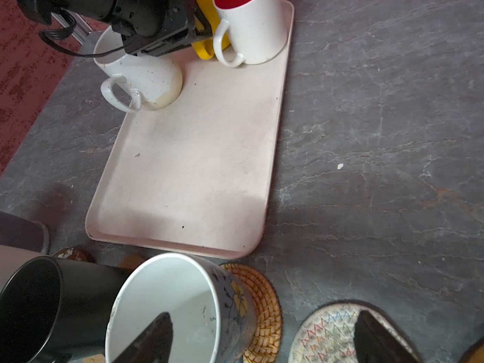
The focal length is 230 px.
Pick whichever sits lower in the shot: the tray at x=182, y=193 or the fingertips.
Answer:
The fingertips.
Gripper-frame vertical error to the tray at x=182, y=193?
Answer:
5.1 centimeters down.
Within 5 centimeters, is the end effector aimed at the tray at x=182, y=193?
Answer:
No.
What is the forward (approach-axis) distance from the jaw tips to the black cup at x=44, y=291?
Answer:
Approx. 10.1 centimeters.
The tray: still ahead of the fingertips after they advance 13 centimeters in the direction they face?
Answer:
Yes.
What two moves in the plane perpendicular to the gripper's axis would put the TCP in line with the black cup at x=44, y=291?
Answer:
20.5 centimeters left / 9.1 centimeters down.
